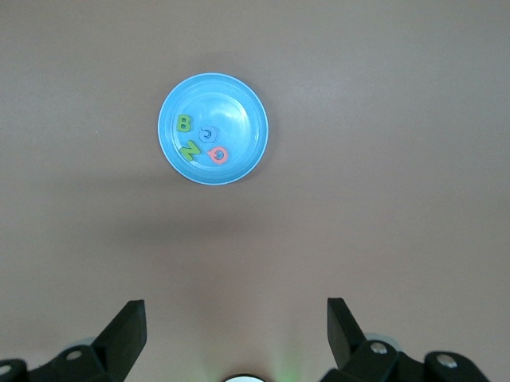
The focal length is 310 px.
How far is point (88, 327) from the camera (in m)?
0.661
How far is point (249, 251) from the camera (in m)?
0.621
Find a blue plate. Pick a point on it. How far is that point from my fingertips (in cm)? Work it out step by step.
Where the fingertips would meet: at (236, 304), depth: about 16.4 cm
Blue plate: at (213, 129), depth: about 56.9 cm
Forward = object depth - fingertip depth = 56.9 - 16.4 = 40.5 cm
Right of the fingertips: about -7.0 cm
Down from the fingertips: about -17.6 cm
Distance = sqrt(forward^2 + right^2 + down^2) = sqrt(40.5^2 + (-7.0)^2 + (-17.6)^2) = 44.7 cm
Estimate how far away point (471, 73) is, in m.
0.546
